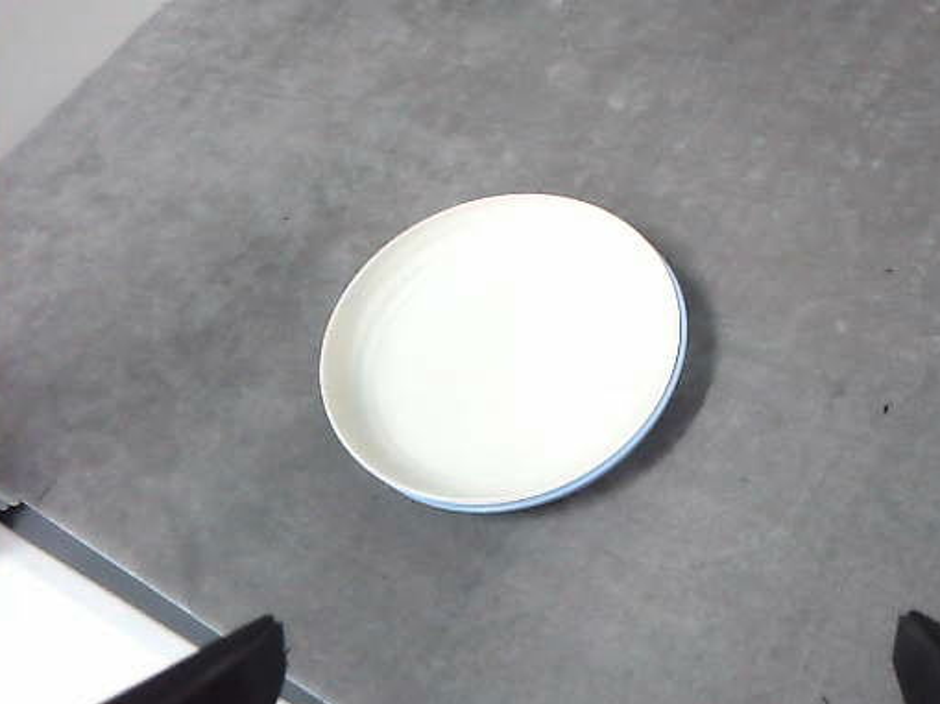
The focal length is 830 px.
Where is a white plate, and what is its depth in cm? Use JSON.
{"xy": [503, 352], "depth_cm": 48.1}
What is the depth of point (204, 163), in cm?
65.1
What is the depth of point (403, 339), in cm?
50.1
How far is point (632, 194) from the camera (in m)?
0.532
